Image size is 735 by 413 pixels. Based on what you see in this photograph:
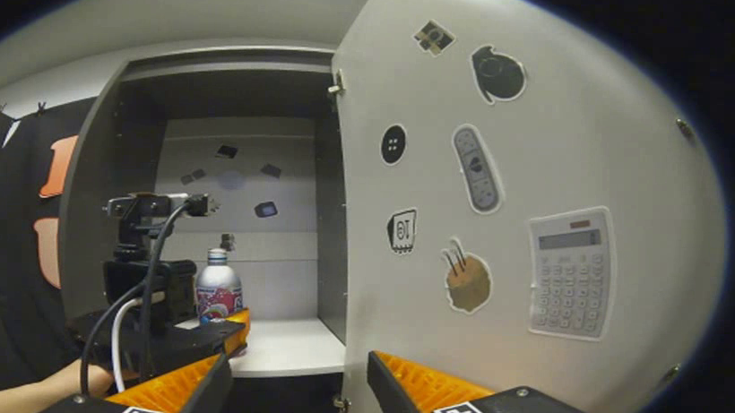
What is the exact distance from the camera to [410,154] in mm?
226

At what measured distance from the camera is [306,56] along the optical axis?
1.512 feet

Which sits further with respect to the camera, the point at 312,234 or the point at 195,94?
the point at 312,234

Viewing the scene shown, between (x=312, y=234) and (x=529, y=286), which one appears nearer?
(x=529, y=286)

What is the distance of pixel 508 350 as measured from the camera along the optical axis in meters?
0.11

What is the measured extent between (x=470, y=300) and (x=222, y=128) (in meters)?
0.68

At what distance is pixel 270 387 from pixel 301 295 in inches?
11.45

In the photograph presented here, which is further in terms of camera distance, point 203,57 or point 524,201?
point 203,57

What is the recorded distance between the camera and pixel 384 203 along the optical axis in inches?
10.57

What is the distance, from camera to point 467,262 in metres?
0.16

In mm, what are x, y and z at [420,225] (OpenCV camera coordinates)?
(40, 15, 208)

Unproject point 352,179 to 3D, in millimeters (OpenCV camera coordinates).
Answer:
(-17, -37, 349)

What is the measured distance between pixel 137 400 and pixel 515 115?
220 mm

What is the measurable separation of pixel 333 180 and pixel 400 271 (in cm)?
30.7

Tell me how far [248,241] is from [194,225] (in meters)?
0.13

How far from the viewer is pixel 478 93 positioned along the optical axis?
14.8 cm

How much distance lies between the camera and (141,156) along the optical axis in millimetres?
431

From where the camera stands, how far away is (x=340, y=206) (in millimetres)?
461

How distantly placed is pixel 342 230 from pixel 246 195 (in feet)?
0.96

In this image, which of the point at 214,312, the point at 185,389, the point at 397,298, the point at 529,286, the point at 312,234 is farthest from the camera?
the point at 312,234

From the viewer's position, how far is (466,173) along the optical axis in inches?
6.41

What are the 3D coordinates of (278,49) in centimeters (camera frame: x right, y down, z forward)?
(-13.7, -33.8, 43.7)

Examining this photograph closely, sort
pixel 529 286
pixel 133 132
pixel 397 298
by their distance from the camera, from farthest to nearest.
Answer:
pixel 133 132 > pixel 397 298 > pixel 529 286
